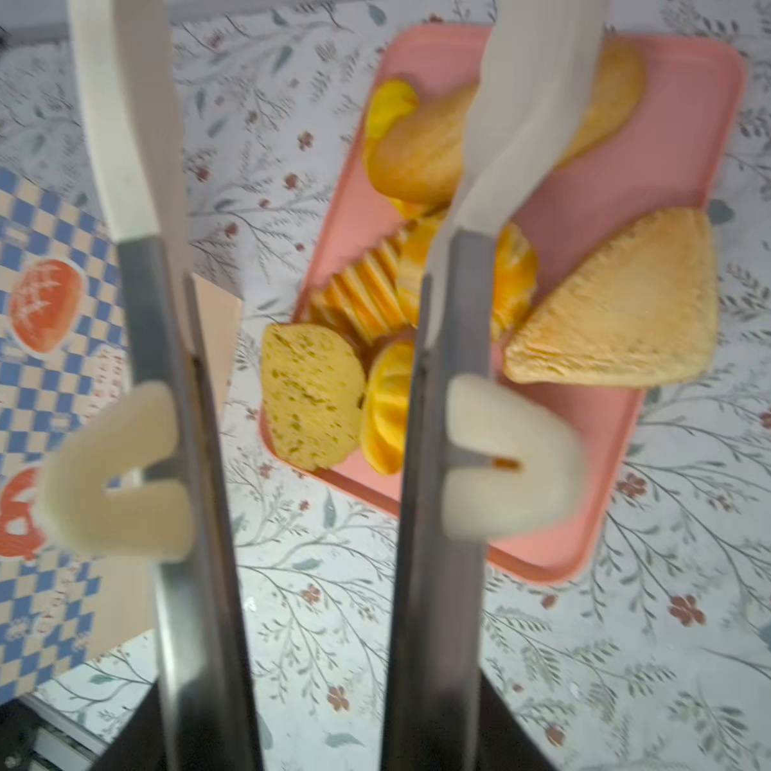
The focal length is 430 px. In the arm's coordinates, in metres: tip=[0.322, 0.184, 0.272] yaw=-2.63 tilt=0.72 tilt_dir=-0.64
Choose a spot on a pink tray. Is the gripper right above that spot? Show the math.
Pink tray: at (655, 167)
Spot straight below the gripper: (433, 503)
Error right in the image: about 0.168 m
Error up in the image: about 0.224 m
Image right, in the arm's axes = (cos(yaw), sin(yaw)) = (cos(-2.63), sin(-2.63)) = (-0.872, -0.490)
Image up, in the arm's axes = (-sin(yaw), cos(yaw)) = (0.490, -0.872)
Move = error right * image right + error up * image up = 0.168 * (-0.872, -0.490) + 0.224 * (0.490, -0.872) = (-0.037, -0.278) m
New position = tip + move = (0.322, 0.184) + (-0.037, -0.278) = (0.285, -0.094) m
Distance to move = sqrt((-0.037)^2 + (-0.278)^2) = 0.280 m
Lined up (within 0.02 m)? 0.280 >= 0.02, so no
